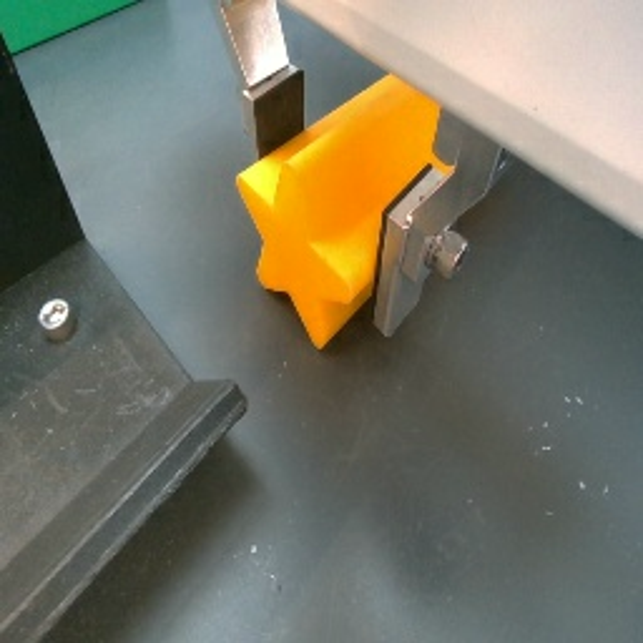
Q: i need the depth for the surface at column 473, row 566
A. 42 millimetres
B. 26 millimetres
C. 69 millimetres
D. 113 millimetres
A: D
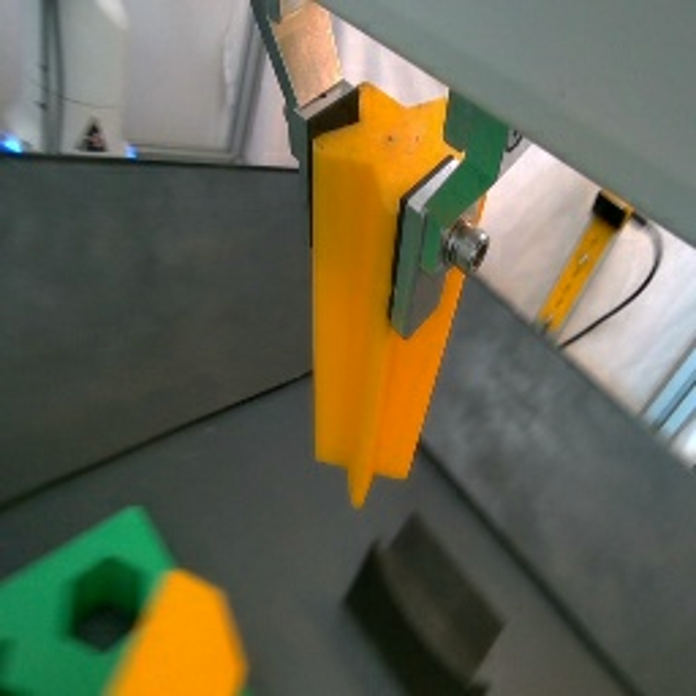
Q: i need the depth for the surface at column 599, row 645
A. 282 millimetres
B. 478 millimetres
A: B
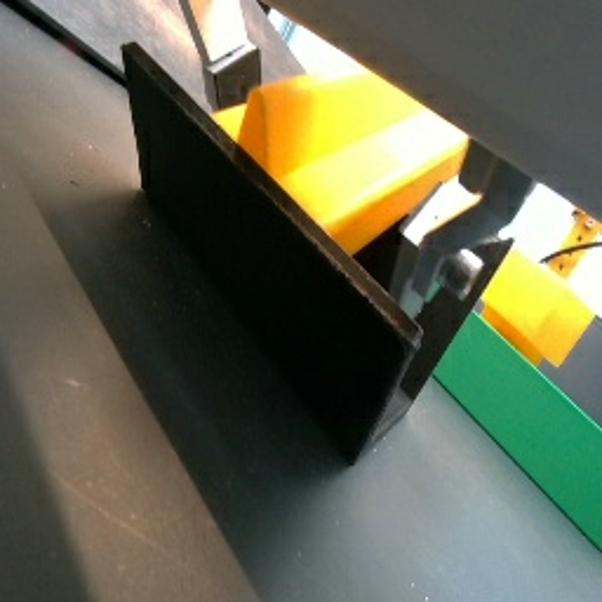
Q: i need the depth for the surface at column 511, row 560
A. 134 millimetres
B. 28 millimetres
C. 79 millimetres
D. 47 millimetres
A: A
